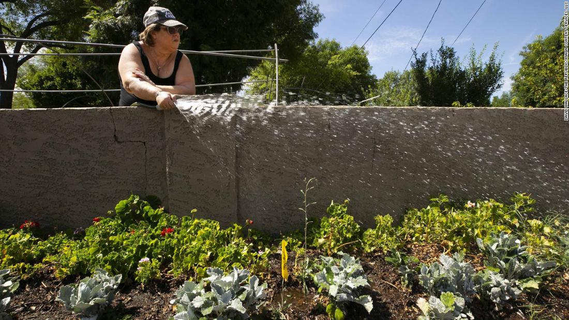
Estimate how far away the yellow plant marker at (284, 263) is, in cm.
162.6
